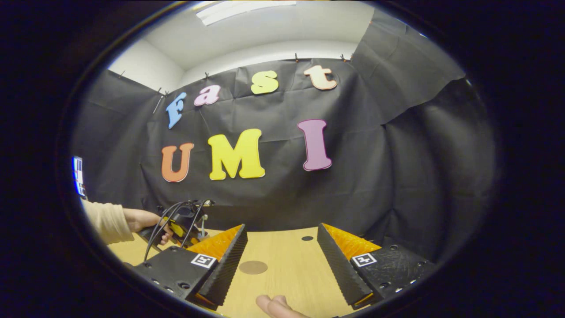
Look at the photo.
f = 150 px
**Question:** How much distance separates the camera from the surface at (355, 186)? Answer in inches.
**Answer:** Its depth is about 26.1 in.

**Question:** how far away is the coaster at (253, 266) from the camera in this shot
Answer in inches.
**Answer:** Maybe 13.3 in.

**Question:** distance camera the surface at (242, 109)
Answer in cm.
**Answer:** 87.0 cm from the camera.

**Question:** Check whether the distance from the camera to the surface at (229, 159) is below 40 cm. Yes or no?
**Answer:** no

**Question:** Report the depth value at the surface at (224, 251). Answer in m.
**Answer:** I'd say 0.082 m.

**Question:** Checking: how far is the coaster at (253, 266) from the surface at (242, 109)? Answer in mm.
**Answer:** I'd say 976 mm.

